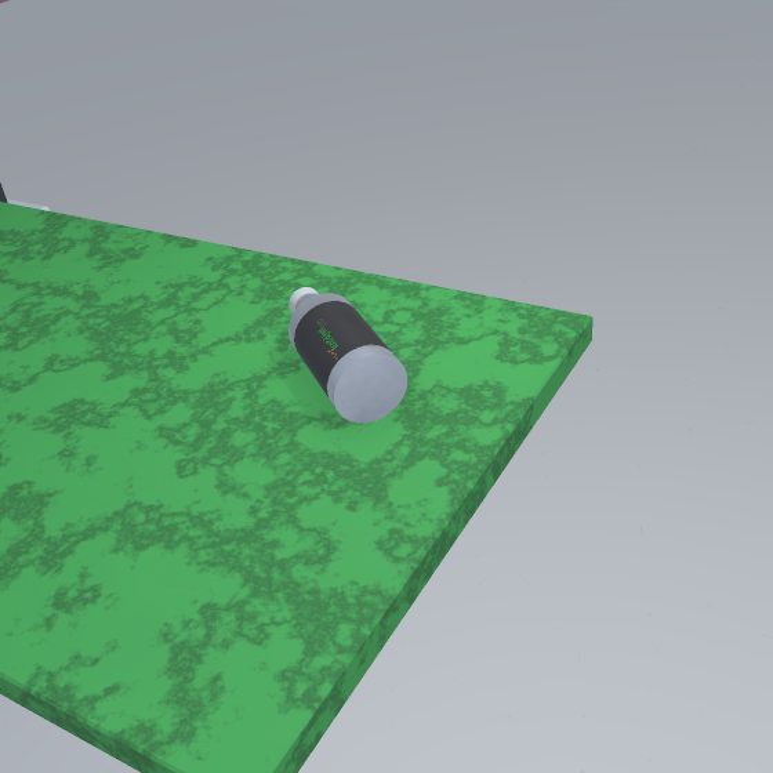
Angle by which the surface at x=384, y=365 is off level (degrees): 90
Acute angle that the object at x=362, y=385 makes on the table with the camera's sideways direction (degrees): 66
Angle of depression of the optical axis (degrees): 36
